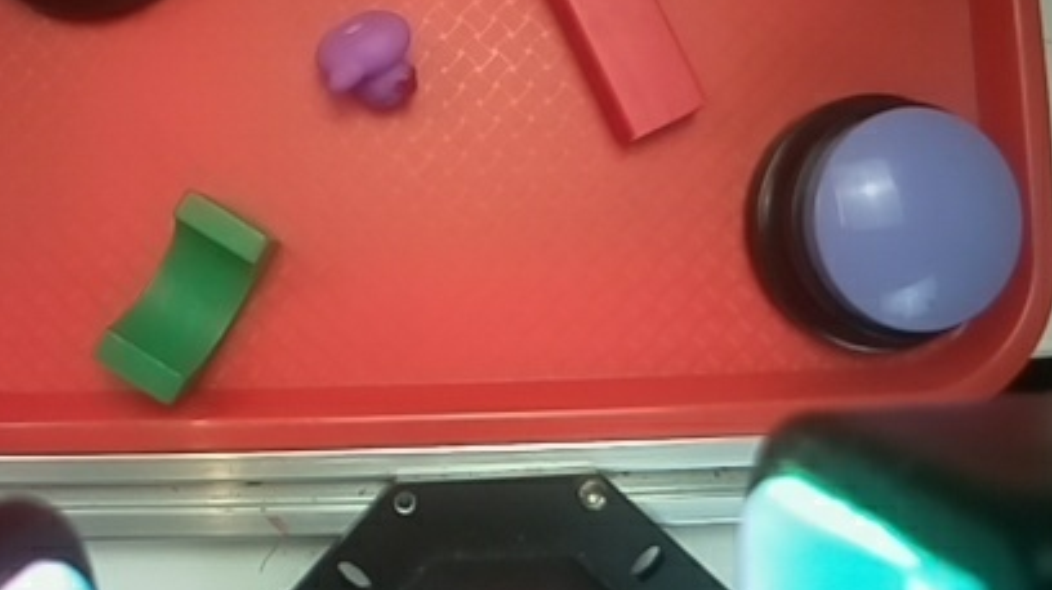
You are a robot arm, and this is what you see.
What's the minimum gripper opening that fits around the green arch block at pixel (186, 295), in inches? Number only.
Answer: 1.2
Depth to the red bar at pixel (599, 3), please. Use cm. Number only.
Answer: 28.1
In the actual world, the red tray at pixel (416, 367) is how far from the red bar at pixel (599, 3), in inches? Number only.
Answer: 5.4
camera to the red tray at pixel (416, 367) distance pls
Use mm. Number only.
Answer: 290
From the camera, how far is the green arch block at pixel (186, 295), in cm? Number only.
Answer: 26.8
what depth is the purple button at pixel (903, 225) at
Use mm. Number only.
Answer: 260
